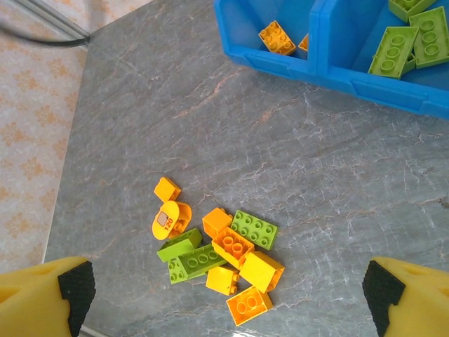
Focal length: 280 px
- Would the gripper have to move left or right to meet the blue bin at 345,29?
- Aligning the TCP with the blue bin requires a shift to the right.
- is the lime green brick at 187,241 left of the jaws
Answer yes or no.
- Yes
- The lime green brick at 187,241 — depth?
- The camera is separated from the lime green brick at 187,241 by 38.3cm.
- Along the gripper's axis, how far is the blue bin ahead of the jaws?
- Along the gripper's pointing direction, the blue bin lies ahead of the fingertips by 26.5cm.
- How far is the blue bin displaced vertically from the end effector's aim, in the end effector frame?
- Measured in the wrist cam image, the blue bin's vertical distance from the end effector's aim line is 7.6cm up.
